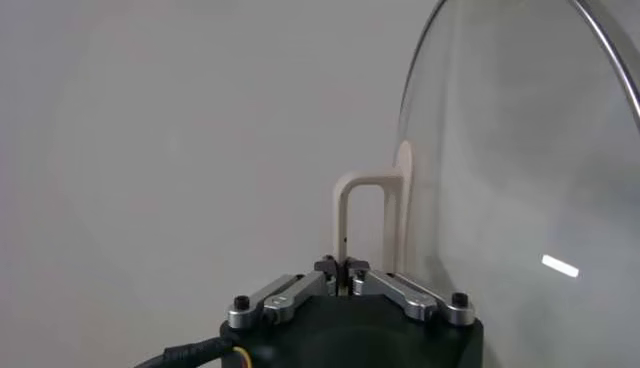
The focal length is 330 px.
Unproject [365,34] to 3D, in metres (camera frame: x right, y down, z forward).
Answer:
(0.068, -0.245, 0.525)

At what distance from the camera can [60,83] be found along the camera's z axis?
1.860ft

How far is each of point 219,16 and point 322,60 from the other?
7.16 inches

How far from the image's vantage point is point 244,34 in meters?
0.537

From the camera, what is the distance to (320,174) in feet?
1.939

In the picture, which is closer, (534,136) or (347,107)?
(534,136)

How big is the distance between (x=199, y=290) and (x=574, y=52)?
0.692 meters

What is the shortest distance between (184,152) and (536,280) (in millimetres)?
559

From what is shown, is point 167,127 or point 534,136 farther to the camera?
point 167,127

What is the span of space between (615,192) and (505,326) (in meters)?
0.193

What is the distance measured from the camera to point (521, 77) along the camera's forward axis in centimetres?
30.4

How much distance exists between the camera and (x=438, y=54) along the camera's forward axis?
52.4 cm

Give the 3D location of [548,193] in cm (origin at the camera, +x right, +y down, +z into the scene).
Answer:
(18.6, 0.5, 26.9)

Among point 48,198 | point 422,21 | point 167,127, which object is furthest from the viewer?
point 48,198

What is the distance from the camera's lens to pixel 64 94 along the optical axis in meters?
0.572

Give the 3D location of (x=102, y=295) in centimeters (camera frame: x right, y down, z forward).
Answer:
(-46.8, 23.0, 69.0)

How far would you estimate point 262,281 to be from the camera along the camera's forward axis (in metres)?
0.658

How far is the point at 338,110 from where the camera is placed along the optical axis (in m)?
0.559

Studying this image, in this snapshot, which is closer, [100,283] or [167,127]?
[167,127]

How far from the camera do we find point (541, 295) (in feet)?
0.915

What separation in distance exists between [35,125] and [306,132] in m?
0.495

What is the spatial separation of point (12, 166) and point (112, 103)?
242mm

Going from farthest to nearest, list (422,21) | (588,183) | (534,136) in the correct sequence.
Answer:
(422,21) → (534,136) → (588,183)
